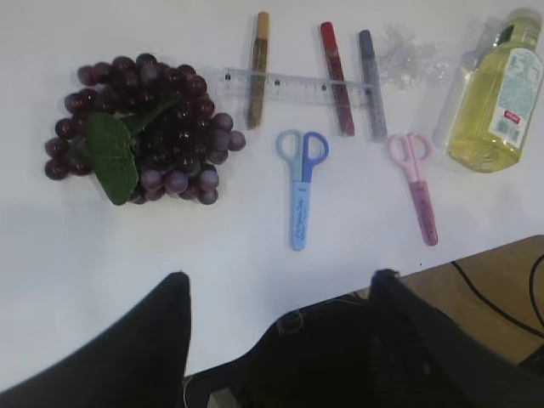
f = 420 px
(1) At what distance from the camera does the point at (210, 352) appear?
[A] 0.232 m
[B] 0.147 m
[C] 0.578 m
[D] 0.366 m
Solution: D
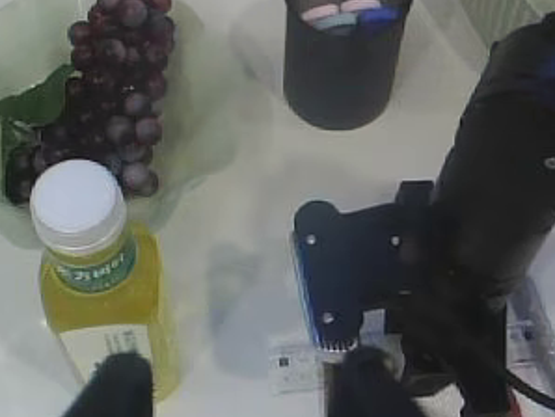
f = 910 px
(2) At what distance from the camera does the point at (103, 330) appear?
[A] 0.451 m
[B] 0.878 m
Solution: A
